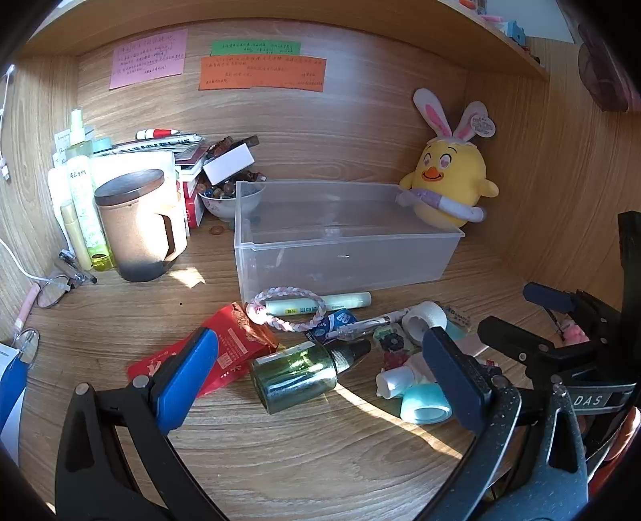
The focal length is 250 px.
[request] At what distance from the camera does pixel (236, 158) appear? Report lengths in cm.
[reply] 31.9 centimetres
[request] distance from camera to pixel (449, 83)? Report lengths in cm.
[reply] 36.8 centimetres
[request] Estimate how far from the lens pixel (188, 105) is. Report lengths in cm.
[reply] 30.2 centimetres
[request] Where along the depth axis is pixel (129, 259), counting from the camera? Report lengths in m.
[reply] 0.211 metres
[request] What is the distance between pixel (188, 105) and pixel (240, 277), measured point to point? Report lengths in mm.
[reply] 322 millimetres
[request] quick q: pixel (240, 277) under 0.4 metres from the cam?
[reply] Yes
